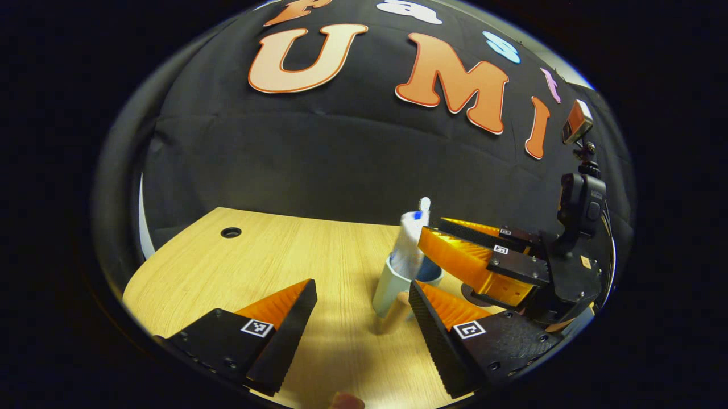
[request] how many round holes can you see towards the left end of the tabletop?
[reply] there's one round hole there.
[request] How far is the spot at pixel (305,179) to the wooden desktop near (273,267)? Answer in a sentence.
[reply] I get 270 millimetres.
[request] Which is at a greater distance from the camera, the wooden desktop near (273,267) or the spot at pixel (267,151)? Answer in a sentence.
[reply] The spot at pixel (267,151) is the farther one.
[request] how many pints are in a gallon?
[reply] 8 pints
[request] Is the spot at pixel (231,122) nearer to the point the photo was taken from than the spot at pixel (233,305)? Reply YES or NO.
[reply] NO
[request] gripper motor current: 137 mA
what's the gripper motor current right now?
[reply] the gripper motor current is 137 mA.
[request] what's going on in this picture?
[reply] a fisheye view shows black grippers with orange fingers over a light wooden table, with a white item in a pale container and a black backdrop with colourful letters behind.
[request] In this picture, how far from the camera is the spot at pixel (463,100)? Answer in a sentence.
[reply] It's 370 millimetres away.
